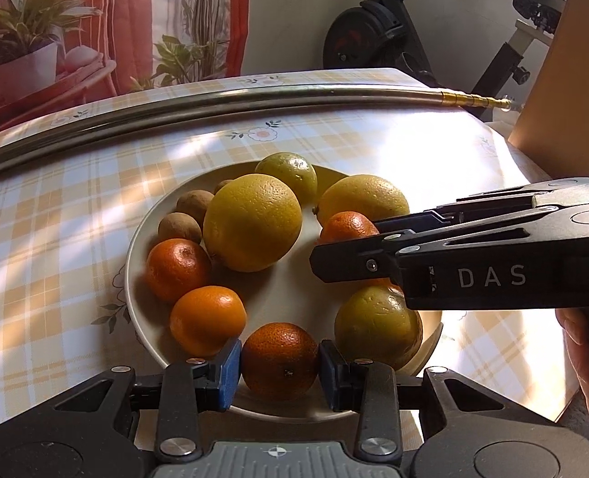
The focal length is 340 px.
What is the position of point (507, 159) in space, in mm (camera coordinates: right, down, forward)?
(316, -124, 426)

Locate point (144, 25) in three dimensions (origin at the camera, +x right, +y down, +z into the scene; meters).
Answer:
(-0.340, -0.511, 0.628)

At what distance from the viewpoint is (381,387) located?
84mm

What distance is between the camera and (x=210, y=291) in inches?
6.48

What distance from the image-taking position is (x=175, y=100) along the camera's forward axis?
331mm

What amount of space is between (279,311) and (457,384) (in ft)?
0.426

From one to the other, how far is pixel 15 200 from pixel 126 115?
143 mm

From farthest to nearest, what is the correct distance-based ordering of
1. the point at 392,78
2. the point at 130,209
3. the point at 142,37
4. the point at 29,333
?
the point at 142,37 > the point at 392,78 > the point at 130,209 > the point at 29,333

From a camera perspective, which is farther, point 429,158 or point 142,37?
point 142,37

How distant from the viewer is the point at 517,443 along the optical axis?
0.050 metres

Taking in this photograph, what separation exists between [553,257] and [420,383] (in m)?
0.054

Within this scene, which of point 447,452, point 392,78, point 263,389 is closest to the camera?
point 447,452

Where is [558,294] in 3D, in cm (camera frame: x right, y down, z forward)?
(7.3, 1.3, 7.3)

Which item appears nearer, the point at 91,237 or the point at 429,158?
the point at 91,237

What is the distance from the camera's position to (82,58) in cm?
52.7

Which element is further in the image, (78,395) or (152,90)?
(152,90)

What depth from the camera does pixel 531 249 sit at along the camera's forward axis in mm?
76

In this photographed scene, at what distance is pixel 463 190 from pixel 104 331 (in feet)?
1.164

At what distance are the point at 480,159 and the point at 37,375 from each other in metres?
0.510

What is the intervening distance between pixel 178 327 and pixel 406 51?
123.1cm

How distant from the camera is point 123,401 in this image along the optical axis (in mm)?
72

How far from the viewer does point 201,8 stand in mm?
738

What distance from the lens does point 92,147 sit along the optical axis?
30.4 cm
